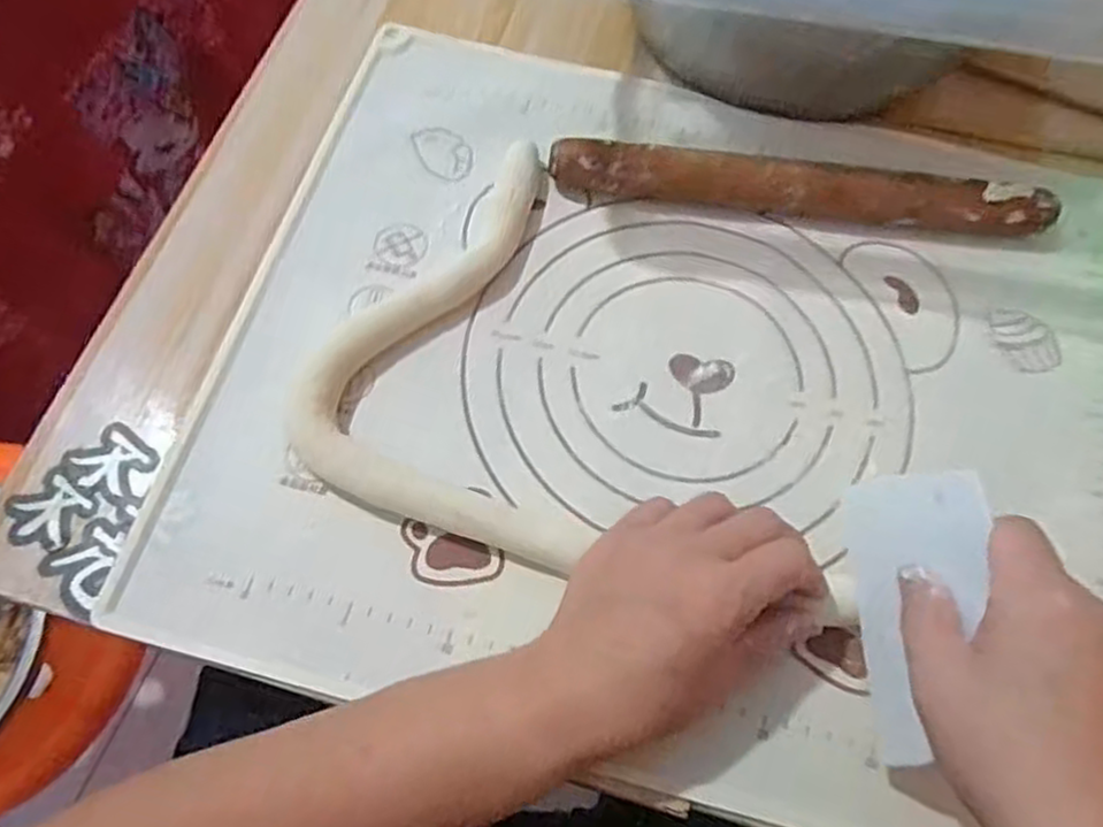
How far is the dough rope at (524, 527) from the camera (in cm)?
40.8
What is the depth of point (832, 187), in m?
0.45
